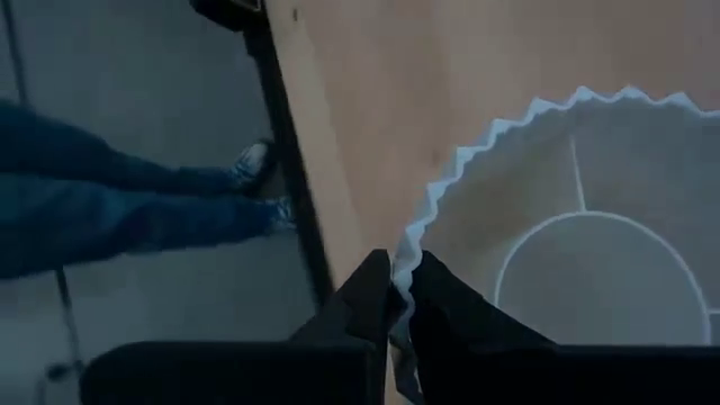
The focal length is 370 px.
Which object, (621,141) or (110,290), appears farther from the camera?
(110,290)

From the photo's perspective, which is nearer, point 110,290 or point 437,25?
point 437,25

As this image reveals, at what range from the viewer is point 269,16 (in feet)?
0.936

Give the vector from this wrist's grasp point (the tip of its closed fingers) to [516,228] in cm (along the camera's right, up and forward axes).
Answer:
(4.5, 1.0, 2.0)

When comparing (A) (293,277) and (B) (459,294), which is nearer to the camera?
(B) (459,294)

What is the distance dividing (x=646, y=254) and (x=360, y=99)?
0.186 meters

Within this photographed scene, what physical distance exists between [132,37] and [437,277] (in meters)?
1.687

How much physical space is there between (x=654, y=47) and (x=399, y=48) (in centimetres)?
13.8

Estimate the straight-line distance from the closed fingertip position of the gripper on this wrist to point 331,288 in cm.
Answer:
17.2

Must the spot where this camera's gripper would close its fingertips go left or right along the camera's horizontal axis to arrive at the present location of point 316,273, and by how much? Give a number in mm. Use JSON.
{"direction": "left", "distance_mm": 44}

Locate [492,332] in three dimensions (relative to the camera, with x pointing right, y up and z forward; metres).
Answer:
(0.022, -0.021, 0.060)

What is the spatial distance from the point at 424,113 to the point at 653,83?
0.392ft

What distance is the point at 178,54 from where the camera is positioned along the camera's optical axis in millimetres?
1268

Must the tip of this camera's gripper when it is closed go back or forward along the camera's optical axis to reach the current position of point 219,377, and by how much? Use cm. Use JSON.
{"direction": "back", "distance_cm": 7.5}

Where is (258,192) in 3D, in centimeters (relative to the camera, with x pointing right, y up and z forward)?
(-30.7, 3.5, 108.9)

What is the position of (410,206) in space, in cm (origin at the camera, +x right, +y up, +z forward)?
(3.3, -0.1, 24.2)

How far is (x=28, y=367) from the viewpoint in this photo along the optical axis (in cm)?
140.5

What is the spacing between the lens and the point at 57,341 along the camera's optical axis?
4.483ft

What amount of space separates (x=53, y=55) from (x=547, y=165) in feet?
7.042

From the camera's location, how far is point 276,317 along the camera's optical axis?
44.76 inches

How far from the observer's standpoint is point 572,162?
0.120 metres

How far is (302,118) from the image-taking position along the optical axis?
27.6 cm

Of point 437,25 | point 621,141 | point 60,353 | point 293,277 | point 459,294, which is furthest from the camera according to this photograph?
point 60,353

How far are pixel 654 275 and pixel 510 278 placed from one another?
0.163 ft

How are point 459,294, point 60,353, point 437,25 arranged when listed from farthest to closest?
1. point 60,353
2. point 437,25
3. point 459,294

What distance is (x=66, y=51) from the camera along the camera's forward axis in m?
1.549

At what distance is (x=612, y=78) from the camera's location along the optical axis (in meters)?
0.190
